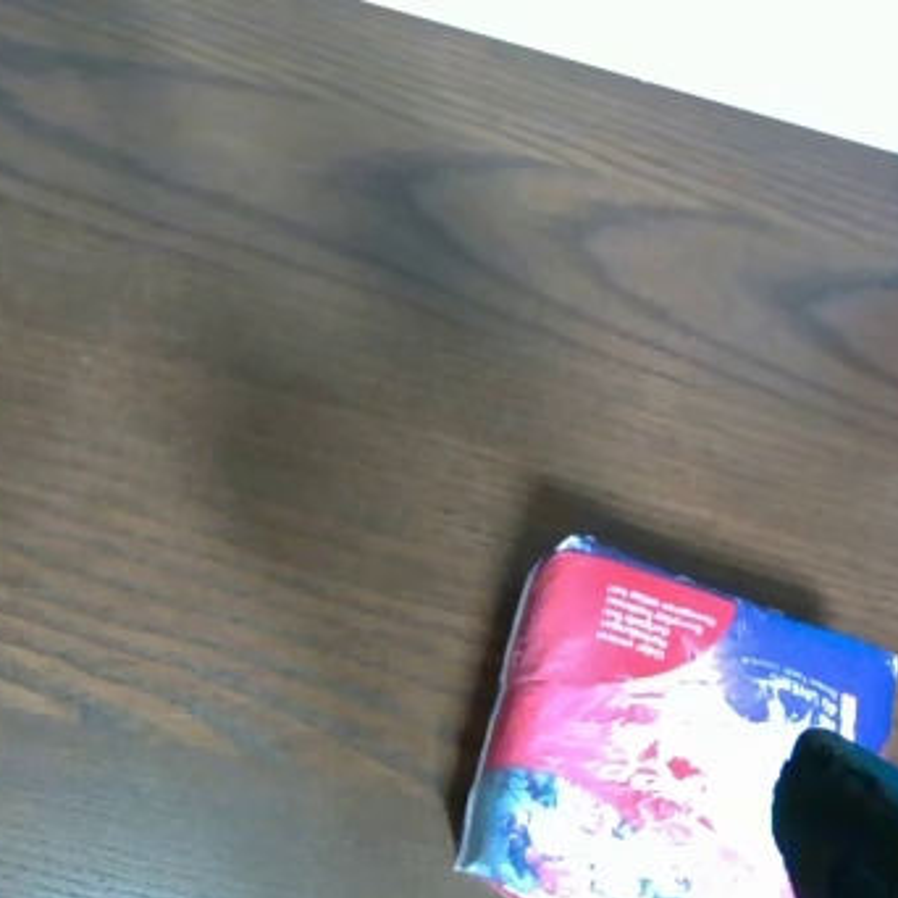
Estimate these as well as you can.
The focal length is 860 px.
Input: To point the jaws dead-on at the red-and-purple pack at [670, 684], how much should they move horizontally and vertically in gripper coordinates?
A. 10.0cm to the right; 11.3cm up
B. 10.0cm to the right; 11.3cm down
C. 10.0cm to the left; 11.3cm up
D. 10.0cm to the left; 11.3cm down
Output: B
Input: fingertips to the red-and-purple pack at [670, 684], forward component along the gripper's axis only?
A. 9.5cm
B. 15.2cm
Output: B
